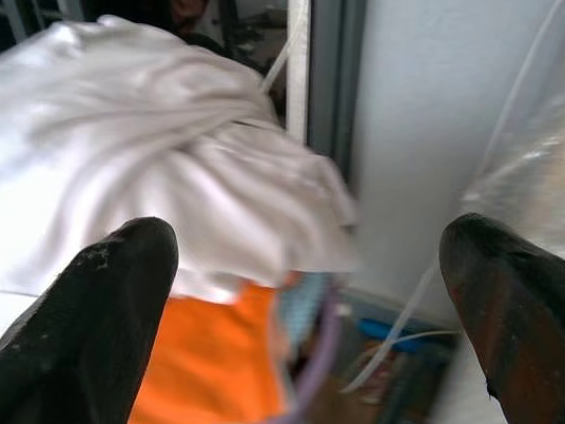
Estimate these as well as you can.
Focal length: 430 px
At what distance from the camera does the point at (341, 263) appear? around 351 millimetres
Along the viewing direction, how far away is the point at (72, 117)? around 251 millimetres
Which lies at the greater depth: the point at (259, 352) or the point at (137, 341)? the point at (259, 352)
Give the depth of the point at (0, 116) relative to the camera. around 240 millimetres
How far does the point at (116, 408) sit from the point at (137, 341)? around 13 millimetres
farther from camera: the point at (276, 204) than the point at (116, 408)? yes
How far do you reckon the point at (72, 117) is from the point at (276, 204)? around 137 millimetres
